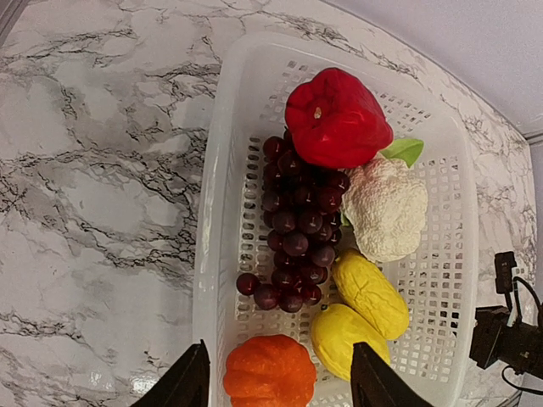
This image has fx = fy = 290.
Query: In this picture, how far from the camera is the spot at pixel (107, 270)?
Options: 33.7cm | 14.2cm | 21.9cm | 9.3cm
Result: 21.9cm
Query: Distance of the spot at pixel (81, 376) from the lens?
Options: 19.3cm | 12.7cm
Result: 19.3cm
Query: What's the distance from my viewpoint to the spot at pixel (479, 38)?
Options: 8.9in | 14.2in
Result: 14.2in
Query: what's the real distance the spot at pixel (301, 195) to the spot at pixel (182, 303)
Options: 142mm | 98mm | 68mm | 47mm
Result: 142mm
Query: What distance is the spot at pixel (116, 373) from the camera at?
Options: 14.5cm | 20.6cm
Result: 20.6cm
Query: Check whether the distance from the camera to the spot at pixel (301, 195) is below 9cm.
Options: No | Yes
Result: No
